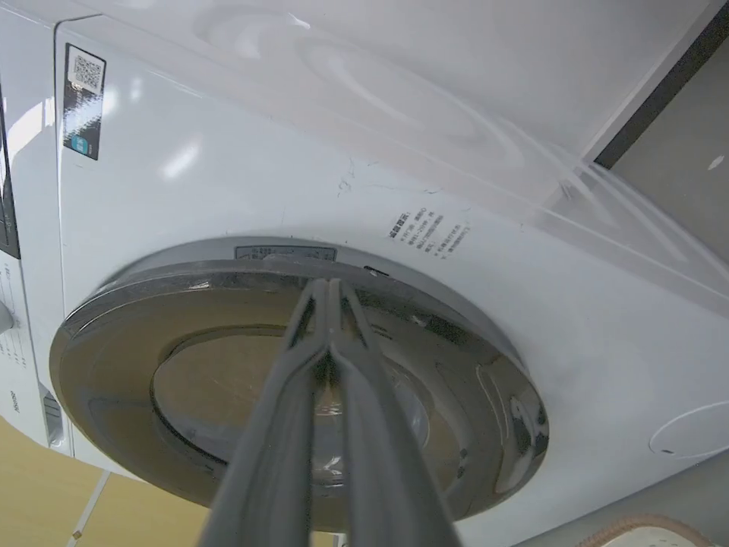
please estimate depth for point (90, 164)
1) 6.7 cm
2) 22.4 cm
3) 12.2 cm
2) 22.4 cm

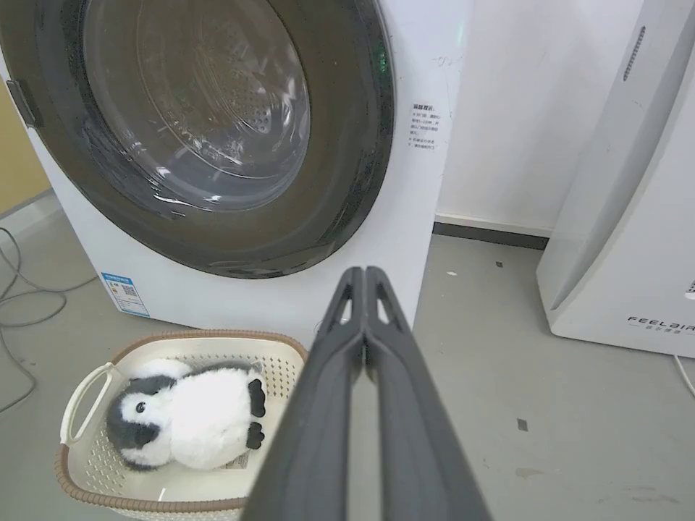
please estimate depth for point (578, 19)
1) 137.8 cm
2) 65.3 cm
2) 65.3 cm

